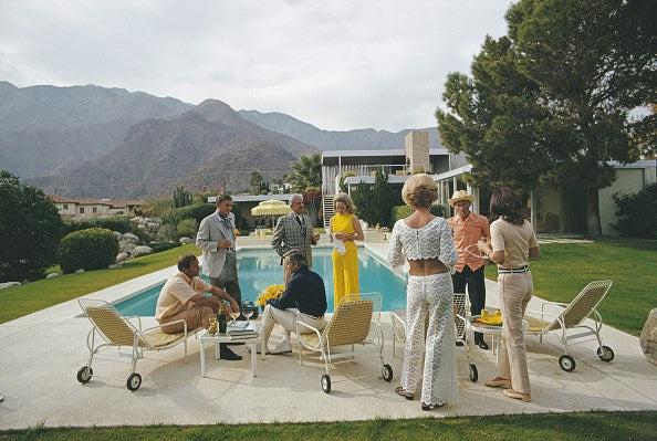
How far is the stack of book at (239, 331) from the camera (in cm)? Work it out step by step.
Edge pixels: (225, 333), (257, 329)
Physical size ≈ 33.7 cm
Size in the image = sqrt((257 - 225)^2 + (333 - 329)^2) = 32 px
Focal length ≈ 450 px
Depth = focal length * physical size / size in the image = 450 * 33.7 / 32 = 473.9 cm
